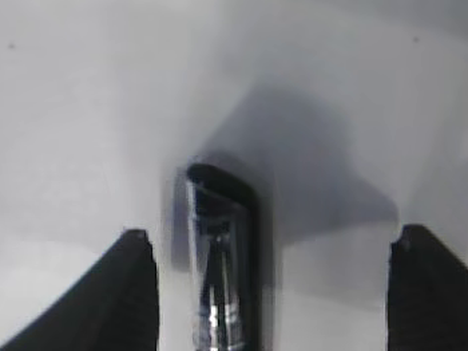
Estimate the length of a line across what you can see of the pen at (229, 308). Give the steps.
True size ≈ 1.2 cm
Opposite edges: (194, 310), (258, 307)
Size in pixels = √((258 − 194)² + (310 − 307)²) = 64 px
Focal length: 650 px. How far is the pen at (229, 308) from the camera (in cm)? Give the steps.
Distance from the camera = focal length × true size / size in pixels = 650 × 1.2 / 64 = 12.2 cm
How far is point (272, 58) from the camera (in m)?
0.116
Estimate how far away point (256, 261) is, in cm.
12.3
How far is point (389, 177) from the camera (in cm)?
12.0
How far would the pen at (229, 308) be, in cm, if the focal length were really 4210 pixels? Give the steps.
Distance from the camera = focal length × true size / size in pixels = 4210 × 1.2 / 64 = 78.9 cm
